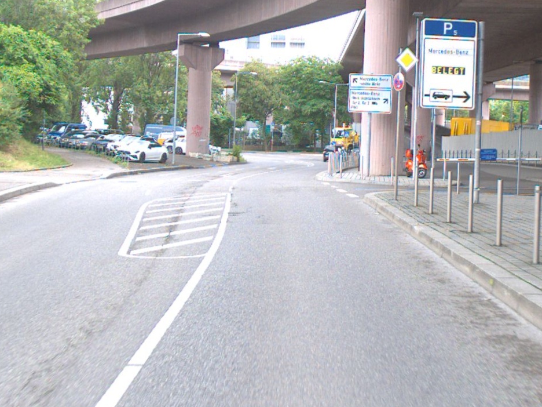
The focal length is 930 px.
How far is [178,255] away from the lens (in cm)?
1317

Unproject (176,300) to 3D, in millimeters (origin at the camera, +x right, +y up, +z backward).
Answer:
(-944, -920, -9524)

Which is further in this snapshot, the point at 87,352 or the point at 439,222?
the point at 439,222

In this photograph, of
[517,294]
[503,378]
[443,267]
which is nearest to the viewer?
[503,378]

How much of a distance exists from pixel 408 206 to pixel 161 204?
6210 millimetres

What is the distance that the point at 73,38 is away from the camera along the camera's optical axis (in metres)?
54.4

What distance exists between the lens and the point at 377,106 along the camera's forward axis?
135ft

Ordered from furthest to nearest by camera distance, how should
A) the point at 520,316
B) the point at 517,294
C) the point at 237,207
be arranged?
the point at 237,207 → the point at 517,294 → the point at 520,316

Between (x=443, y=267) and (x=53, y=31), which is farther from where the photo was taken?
(x=53, y=31)

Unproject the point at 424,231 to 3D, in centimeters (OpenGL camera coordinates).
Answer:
(255, -45, -1555)

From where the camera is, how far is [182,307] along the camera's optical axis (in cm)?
897

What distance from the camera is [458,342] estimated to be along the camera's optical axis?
24.5ft

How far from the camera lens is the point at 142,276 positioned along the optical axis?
11.0 meters

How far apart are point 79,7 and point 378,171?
2288 cm

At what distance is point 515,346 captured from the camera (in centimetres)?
732

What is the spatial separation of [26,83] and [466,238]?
119 feet

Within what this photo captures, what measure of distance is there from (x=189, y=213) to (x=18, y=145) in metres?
27.6

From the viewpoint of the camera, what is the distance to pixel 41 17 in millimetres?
53095

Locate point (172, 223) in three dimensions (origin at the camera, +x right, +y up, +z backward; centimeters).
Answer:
(-190, -36, -1819)

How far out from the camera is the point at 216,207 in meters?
22.3

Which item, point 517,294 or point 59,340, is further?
point 517,294

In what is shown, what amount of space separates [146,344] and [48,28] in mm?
48499

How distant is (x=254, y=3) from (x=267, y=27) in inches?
116
